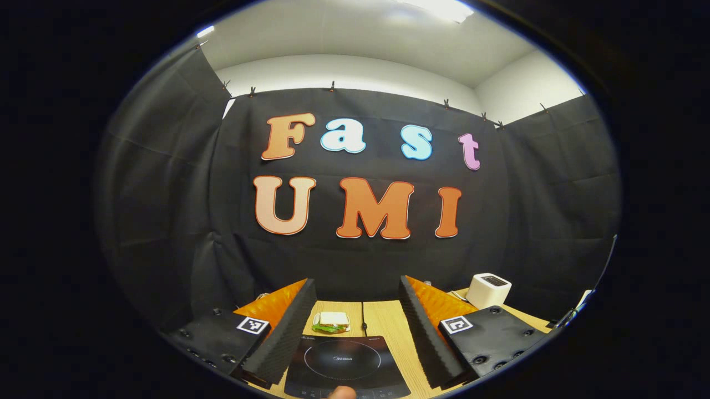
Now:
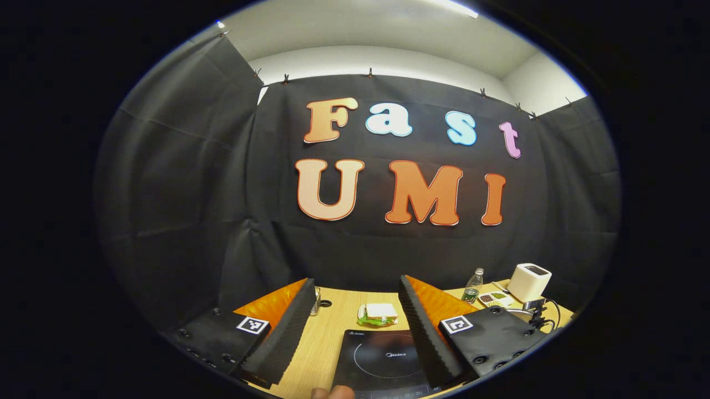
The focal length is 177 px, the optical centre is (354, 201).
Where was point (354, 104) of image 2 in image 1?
[311, 120]
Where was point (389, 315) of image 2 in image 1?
[340, 323]
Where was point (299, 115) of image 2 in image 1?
[260, 130]
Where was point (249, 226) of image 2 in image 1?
[213, 238]
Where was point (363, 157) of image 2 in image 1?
[316, 174]
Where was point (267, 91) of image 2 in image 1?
[233, 103]
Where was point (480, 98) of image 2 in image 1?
[441, 109]
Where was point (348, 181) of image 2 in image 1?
[301, 198]
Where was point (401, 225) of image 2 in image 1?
[352, 239]
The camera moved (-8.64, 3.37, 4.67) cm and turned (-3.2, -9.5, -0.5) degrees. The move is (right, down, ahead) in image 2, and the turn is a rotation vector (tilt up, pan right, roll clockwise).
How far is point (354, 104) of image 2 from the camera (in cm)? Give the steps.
In image 1: (311, 120)
Lens distortion: too large to triangulate
Depth by eye ≈ 84.9 cm
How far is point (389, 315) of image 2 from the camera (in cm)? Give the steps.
In image 1: (340, 323)
Lens distortion: too large to triangulate
Depth by eye ≈ 47.6 cm
